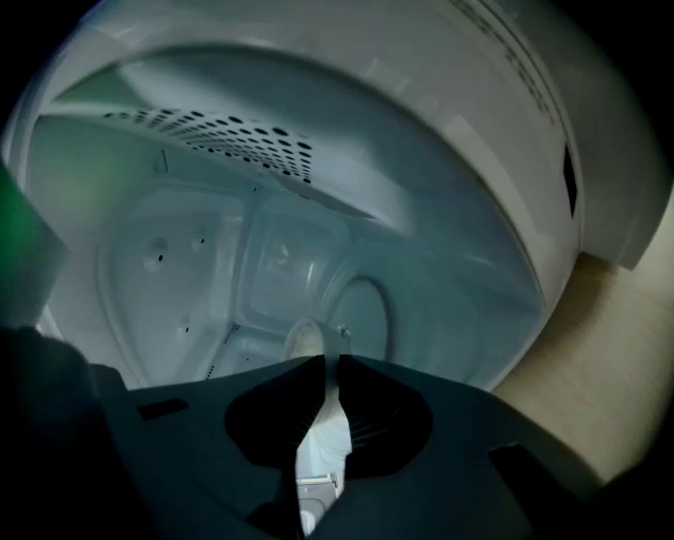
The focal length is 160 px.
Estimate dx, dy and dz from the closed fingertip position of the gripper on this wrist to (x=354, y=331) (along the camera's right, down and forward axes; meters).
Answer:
(0.031, 0.010, 0.074)

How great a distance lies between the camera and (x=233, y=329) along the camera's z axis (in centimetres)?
29.7

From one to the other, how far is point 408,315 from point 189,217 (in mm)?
223

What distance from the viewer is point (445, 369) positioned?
0.243 ft

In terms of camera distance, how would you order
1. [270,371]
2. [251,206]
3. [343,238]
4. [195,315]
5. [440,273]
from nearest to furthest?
[270,371] → [440,273] → [195,315] → [251,206] → [343,238]

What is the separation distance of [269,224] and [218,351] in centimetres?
24.4

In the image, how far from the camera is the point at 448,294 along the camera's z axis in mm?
89

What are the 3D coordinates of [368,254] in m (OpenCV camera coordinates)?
(0.046, -0.031, 0.206)

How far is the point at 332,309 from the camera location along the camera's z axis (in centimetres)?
26.2

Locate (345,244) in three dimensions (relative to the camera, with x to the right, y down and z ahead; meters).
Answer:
(0.021, -0.058, 0.271)

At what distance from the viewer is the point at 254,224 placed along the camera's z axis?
0.245 m

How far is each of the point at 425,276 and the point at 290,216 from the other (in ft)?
0.716

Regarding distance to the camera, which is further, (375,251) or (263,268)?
(263,268)

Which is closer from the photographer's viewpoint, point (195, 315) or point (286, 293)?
point (195, 315)

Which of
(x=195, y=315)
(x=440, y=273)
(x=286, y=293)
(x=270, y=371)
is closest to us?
(x=270, y=371)

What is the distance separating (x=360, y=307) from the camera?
185 mm

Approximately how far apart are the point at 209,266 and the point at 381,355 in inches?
9.25

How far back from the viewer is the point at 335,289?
27.7 cm

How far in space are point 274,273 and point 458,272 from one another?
0.283 metres

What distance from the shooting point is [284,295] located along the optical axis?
12.43 inches

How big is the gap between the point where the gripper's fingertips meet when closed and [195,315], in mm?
195

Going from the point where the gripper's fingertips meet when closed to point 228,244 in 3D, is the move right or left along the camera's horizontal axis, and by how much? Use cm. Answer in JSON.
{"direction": "left", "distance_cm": 15.1}

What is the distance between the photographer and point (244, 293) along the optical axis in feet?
0.986

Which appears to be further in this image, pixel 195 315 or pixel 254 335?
pixel 254 335

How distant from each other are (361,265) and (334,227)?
0.087 meters

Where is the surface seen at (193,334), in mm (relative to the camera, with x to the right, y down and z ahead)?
(-195, 79, 172)

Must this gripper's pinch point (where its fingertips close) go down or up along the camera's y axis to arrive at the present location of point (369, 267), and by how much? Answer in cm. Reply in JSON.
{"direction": "up", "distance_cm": 6.6}
